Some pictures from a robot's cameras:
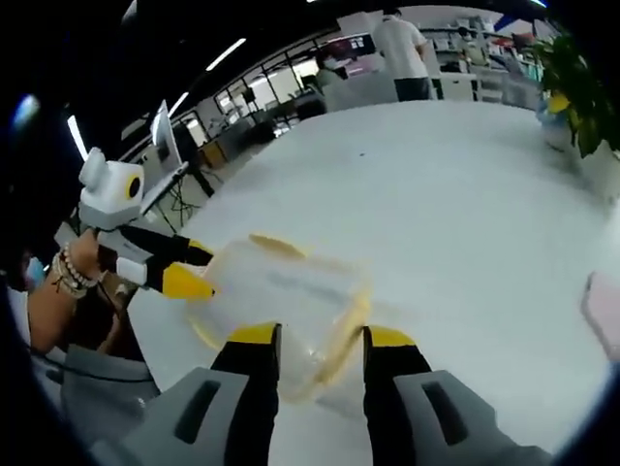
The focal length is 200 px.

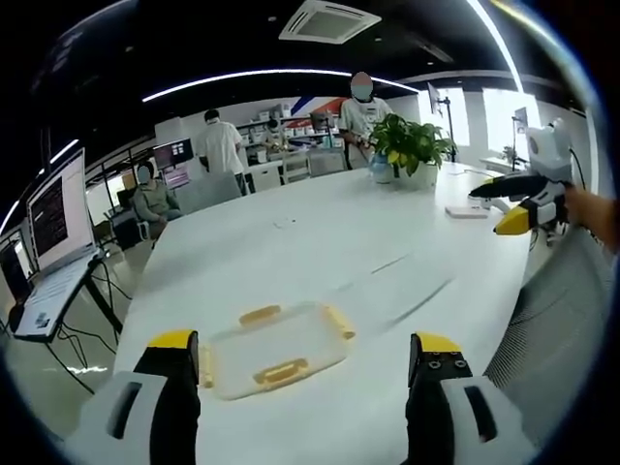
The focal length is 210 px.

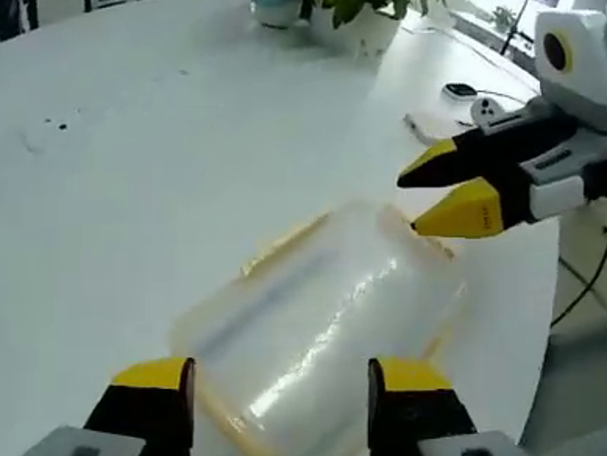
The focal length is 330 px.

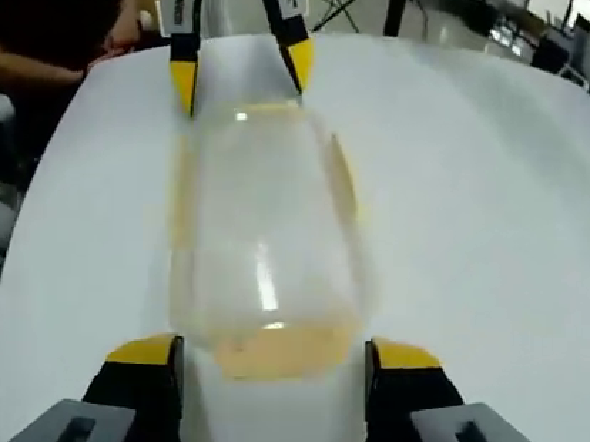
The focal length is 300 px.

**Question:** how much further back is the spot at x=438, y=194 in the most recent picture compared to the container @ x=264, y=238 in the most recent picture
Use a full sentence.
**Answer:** Along the depth axis, the spot at x=438, y=194 in the most recent picture lies beyond the container @ x=264, y=238 in the most recent picture by 3.1 centimetres.

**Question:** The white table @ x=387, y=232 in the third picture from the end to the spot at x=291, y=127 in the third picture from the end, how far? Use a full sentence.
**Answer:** A straight line from the white table @ x=387, y=232 in the third picture from the end to the spot at x=291, y=127 in the third picture from the end would be 612.8 centimetres long.

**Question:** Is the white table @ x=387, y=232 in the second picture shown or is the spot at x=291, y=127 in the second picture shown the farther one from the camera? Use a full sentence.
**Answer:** Comparing how far the white table @ x=387, y=232 in the second picture shown and the spot at x=291, y=127 in the second picture shown are from the camera, the farther is the spot at x=291, y=127 in the second picture shown.

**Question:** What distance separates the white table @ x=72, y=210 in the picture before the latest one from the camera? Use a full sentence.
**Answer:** The photo places the white table @ x=72, y=210 in the picture before the latest one at a depth of 25.3 centimetres.

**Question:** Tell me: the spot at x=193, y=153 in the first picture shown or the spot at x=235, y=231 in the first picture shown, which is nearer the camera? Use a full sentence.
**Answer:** Depth-wise, of the spot at x=193, y=153 in the first picture shown and the spot at x=235, y=231 in the first picture shown, the nearer is the spot at x=235, y=231 in the first picture shown.

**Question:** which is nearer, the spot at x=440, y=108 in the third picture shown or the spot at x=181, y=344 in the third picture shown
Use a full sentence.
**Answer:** Of the two, the spot at x=440, y=108 in the third picture shown and the spot at x=181, y=344 in the third picture shown, the one nearest the camera is the spot at x=181, y=344 in the third picture shown.

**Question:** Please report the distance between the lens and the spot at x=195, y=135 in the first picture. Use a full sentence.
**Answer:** The spot at x=195, y=135 in the first picture is at a depth of 445.0 centimetres.

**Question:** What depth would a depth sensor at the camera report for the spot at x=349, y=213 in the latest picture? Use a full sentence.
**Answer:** The spot at x=349, y=213 in the latest picture has a depth from the camera of 19.3 centimetres.

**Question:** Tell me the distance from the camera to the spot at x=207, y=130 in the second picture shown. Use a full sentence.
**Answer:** The spot at x=207, y=130 in the second picture shown has a depth from the camera of 211.8 centimetres.

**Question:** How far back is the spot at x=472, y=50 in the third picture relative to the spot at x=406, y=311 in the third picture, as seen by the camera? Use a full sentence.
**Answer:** From the viewpoint, the spot at x=472, y=50 in the third picture is farther than the spot at x=406, y=311 in the third picture by approximately 84.0 centimetres.

